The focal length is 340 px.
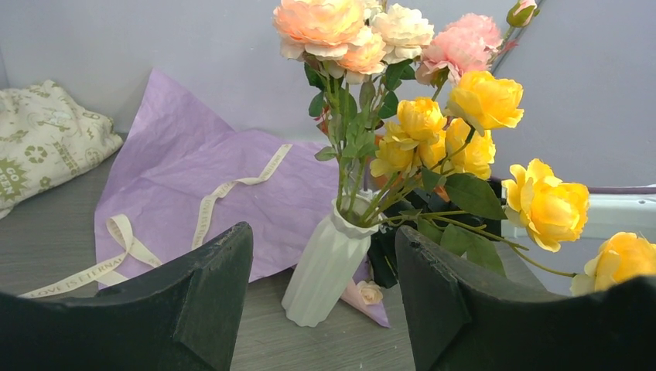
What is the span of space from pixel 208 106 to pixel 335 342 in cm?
59.3

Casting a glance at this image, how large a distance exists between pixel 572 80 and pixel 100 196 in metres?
1.064

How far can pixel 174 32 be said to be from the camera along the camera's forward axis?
66.1 cm

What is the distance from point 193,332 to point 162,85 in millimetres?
738

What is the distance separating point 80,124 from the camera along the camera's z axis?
0.623 metres

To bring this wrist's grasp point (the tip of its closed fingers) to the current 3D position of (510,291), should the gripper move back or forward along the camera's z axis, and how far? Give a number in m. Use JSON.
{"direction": "back", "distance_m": 0.081}

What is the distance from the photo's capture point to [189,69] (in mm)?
722

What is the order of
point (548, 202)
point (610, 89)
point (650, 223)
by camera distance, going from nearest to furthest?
point (548, 202)
point (650, 223)
point (610, 89)

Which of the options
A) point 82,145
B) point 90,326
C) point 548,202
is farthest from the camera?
point 82,145

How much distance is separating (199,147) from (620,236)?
754 mm

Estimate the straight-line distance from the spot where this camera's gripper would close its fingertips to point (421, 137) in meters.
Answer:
0.162

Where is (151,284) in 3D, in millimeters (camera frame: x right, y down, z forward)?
(-41, 23, 77)

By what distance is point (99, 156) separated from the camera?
2.073ft

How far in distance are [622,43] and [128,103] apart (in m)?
1.086

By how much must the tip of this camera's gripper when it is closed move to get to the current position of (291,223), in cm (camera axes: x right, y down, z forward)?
(-7.5, 5.7, 55.5)

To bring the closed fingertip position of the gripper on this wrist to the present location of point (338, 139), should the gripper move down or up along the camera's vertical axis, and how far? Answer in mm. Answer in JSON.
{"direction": "up", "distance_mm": 69}

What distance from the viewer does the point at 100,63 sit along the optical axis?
652mm

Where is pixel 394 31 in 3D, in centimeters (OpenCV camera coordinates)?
(6.9, -16.3, 34.5)

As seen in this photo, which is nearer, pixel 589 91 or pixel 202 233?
pixel 202 233

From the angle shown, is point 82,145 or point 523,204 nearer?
point 523,204

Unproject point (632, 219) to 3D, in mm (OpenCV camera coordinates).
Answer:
(331, 34, 359)

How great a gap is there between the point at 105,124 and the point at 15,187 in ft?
0.712

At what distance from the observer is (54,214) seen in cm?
53.9

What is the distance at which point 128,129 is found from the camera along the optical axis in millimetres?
760

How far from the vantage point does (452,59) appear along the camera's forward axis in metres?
0.337

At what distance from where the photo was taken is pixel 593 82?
0.767m

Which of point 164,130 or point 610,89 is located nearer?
point 164,130
